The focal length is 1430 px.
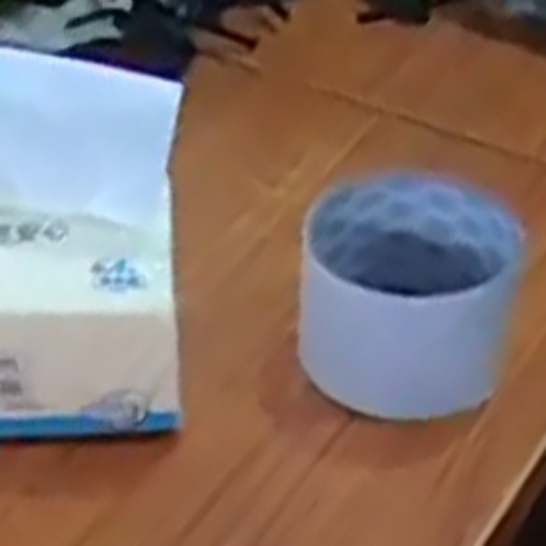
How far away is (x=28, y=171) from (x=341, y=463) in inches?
6.29

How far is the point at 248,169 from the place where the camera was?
0.694 m

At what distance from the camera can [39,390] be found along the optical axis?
52.8 centimetres

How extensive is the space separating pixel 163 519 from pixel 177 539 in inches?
0.43

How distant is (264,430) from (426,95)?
266 mm

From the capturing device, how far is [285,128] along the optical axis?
71.8cm

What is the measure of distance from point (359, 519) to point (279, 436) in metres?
0.051

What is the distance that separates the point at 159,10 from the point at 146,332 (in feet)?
1.005

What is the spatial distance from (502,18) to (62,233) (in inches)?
14.33

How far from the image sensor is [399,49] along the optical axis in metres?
0.762

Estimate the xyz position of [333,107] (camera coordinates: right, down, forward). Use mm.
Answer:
(31, -84, 735)

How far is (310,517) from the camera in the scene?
52.0cm

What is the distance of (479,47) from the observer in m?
0.762

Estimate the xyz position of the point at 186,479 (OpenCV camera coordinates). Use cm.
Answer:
(-3.2, 7.7, 53.3)

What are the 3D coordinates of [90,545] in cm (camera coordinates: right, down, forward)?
(-6.6, 9.8, 51.2)

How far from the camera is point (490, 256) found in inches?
22.92

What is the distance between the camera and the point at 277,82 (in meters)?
0.751

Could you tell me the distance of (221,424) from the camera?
549mm
